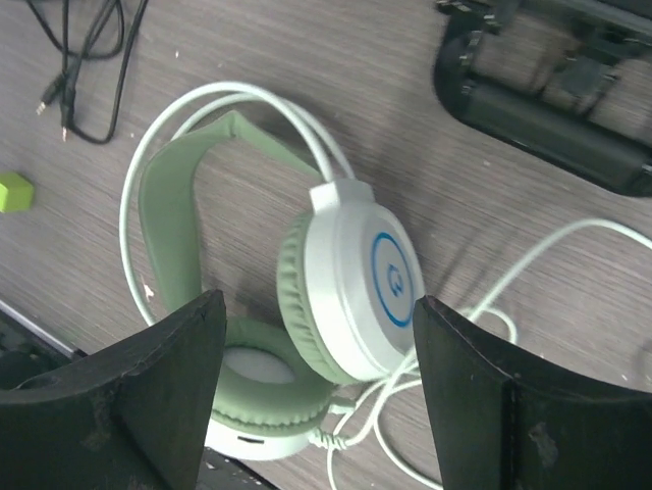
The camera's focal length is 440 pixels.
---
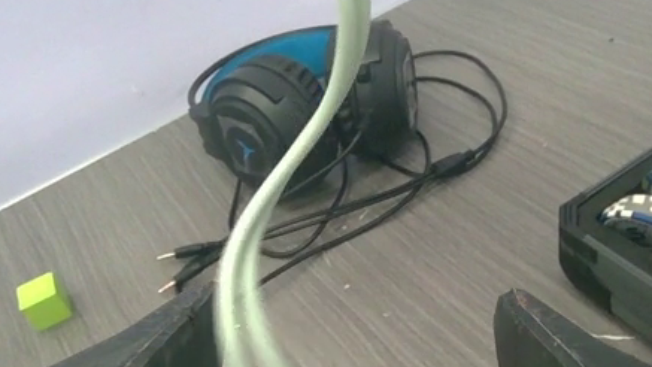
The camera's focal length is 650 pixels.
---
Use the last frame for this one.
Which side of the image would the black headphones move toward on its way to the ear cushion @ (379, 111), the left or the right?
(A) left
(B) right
B
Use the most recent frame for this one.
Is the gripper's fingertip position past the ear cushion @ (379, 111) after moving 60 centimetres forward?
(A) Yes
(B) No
A
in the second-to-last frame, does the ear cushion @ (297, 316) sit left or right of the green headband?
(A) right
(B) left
A
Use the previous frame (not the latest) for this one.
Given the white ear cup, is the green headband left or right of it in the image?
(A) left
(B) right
A
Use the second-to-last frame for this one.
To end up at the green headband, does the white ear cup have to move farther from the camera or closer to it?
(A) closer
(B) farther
B
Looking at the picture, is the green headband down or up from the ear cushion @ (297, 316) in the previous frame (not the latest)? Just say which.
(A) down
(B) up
B
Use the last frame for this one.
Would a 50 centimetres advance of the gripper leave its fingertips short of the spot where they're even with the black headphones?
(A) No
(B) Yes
A
